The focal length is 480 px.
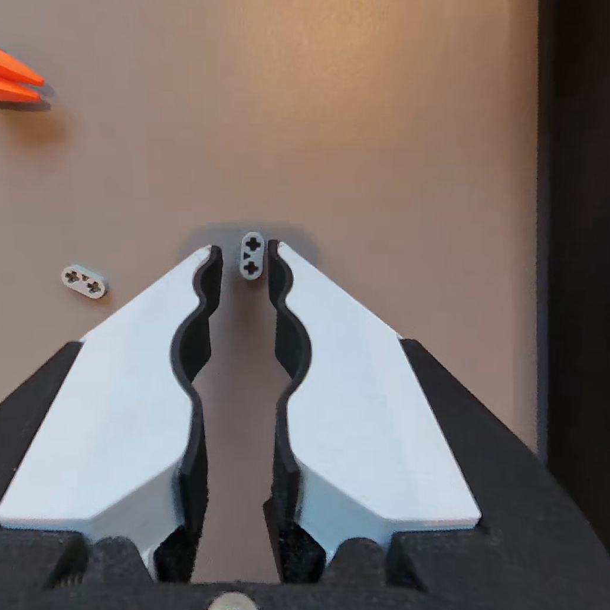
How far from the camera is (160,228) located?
0.154 m

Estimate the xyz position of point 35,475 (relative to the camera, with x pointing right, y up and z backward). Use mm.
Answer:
(-40, -25, -66)

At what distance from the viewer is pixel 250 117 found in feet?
0.478

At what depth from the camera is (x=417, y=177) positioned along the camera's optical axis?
15.5 centimetres

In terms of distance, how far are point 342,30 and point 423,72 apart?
0.027m

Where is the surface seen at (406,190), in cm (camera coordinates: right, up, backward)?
(3.1, 3.7, -15.6)

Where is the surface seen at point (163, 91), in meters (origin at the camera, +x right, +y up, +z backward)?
(-0.045, 0.067, -0.141)

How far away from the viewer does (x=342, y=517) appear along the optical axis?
0.069 m

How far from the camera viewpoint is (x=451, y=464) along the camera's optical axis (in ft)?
0.245

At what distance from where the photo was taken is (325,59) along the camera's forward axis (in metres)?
0.142

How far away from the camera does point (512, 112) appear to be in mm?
151

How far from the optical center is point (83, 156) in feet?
0.476

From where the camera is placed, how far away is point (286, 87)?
14.4 cm
